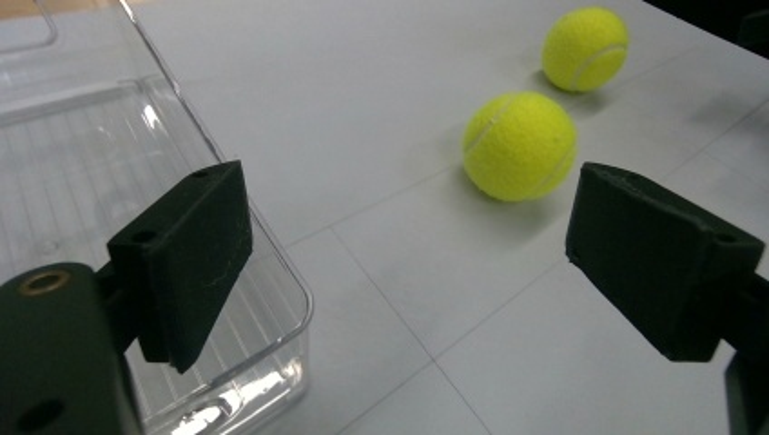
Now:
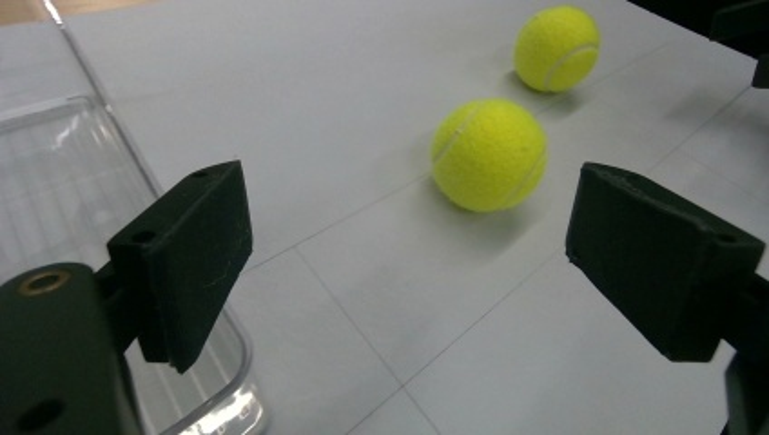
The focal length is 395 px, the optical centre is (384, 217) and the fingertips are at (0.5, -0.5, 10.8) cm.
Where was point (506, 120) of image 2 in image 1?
[539, 112]
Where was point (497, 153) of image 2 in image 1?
[529, 142]
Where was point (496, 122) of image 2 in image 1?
[529, 113]
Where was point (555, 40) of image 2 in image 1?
[585, 40]
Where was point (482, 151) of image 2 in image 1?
[515, 141]
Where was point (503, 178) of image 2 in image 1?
[534, 167]
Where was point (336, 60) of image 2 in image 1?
[367, 55]
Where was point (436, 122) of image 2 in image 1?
[466, 115]
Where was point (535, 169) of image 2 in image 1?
[566, 160]
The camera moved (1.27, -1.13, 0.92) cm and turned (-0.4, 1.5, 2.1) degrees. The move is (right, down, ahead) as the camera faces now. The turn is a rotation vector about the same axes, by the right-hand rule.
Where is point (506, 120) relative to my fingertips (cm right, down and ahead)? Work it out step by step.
Match in image 1: (539, 112)
Lens distortion: small
With the camera's turn undone = (539, 112) rotated by (0.4, -1.5, -2.1) degrees = (524, 105)
Disparity in x = 524 - 506 = 18 px
Pixels from centre = 524 - 384 = 140 px
Depth = (focal length * move right - pixels from centre * move ahead) / disparity = (395 * 1.27 - 140 * 0.92) / 18 = (501.65 - 128.8) / 18 = 372.85 / 18 = 20.7 cm
Right of the camera = (x - centre x) * depth / focal length = (506 - 384) * 20.7 / 395 = 6.4 cm
Down from the camera = (y - centre y) * depth / focal length = (120 - 217) * 20.7 / 395 = -5.1 cm
Offset = (right, down, depth) - fingertips = (6.4, -5.1, 20.7) - (0.5, -0.5, 10.8) = (5.9, -4.6, 9.9) cm
Would the fingertips close on that exact spot? no
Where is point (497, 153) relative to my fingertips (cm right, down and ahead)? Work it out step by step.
Match in image 1: (529, 142)
Lens distortion: small
With the camera's turn undone = (529, 142) rotated by (0.4, -1.5, -2.1) degrees = (515, 135)
Disparity in x = 515 - 497 = 18 px
Pixels from centre = 515 - 384 = 131 px
Depth = (focal length * move right - pixels from centre * move ahead) / disparity = (395 * 1.27 - 131 * 0.92) / 18 = (501.65 - 120.52) / 18 = 381.13 / 18 = 21.2 cm
Right of the camera = (x - centre x) * depth / focal length = (497 - 384) * 21.2 / 395 = 6.1 cm
Down from the camera = (y - centre y) * depth / focal length = (153 - 217) * 21.2 / 395 = -3.4 cm
Offset = (right, down, depth) - fingertips = (6.1, -3.4, 21.2) - (0.5, -0.5, 10.8) = (5.6, -2.9, 10.4) cm
Would the fingertips close on that exact spot? no
